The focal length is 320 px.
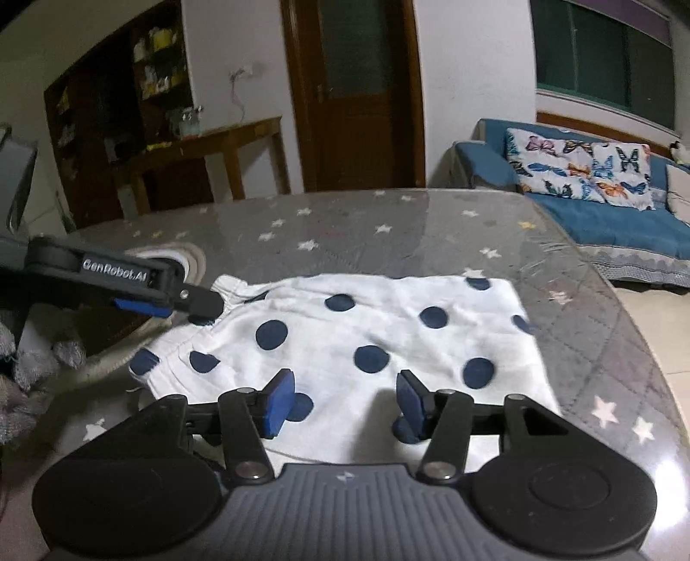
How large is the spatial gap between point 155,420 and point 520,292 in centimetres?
28.9

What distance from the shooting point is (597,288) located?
0.252 meters

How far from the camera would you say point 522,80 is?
4.795ft

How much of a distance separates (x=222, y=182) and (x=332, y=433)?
257.9cm

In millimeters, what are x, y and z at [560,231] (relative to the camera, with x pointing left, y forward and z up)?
(-294, 358, 91)

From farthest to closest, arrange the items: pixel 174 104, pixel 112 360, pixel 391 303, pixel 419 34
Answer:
1. pixel 174 104
2. pixel 419 34
3. pixel 112 360
4. pixel 391 303

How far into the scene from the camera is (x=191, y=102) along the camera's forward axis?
1.932 metres

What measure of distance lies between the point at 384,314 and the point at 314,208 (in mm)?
330

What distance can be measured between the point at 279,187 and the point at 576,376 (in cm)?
237.6

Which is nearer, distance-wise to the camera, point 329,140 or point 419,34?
point 419,34

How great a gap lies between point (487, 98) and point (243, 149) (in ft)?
5.746

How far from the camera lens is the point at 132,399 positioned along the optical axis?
201 millimetres

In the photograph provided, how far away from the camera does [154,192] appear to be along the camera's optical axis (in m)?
2.474

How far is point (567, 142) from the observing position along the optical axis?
1.433m

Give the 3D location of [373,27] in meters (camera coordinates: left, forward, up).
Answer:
(-0.202, 1.650, 1.917)

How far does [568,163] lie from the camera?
1.447 metres

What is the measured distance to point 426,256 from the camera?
1.082 feet

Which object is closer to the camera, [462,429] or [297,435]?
[462,429]

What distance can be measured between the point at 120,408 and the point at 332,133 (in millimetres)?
2372

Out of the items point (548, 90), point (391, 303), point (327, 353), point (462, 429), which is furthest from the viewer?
point (548, 90)

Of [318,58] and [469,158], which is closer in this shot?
[469,158]

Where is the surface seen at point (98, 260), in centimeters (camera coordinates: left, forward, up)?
(11.8, 11.9, 1.9)

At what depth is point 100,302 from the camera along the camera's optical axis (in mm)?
132
